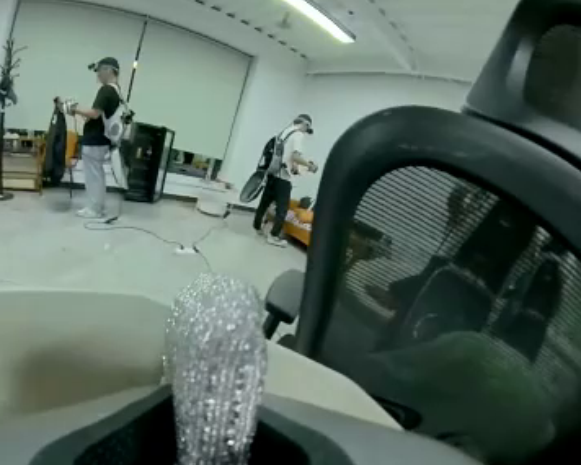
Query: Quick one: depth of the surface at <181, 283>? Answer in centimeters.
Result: Roughly 161.8cm.
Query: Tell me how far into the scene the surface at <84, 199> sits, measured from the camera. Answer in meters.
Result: Roughly 2.299m.
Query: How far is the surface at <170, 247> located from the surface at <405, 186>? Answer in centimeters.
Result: Roughly 221.3cm.
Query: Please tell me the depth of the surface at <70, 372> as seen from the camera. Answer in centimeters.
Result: Roughly 7.5cm.
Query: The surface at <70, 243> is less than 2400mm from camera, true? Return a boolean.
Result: True
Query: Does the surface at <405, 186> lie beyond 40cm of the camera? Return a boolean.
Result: False
